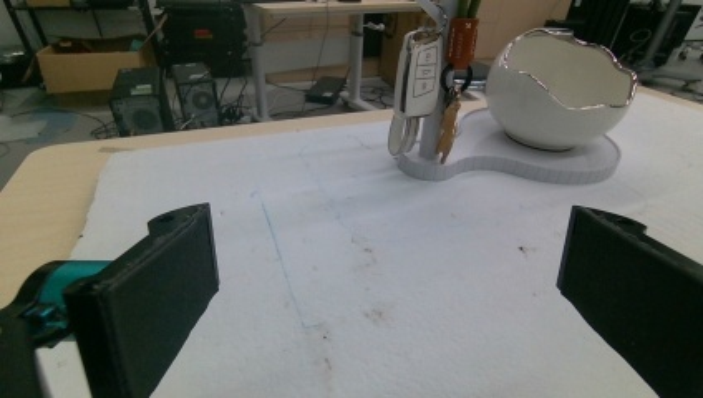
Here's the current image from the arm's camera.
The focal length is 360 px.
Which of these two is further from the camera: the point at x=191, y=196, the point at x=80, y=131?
The point at x=80, y=131.
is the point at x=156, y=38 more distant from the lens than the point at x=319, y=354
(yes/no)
Yes.
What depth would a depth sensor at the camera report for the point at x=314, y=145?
39.0 centimetres.
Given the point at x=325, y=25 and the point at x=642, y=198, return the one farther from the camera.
The point at x=325, y=25.
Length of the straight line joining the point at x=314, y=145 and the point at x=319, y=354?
24.5 centimetres.
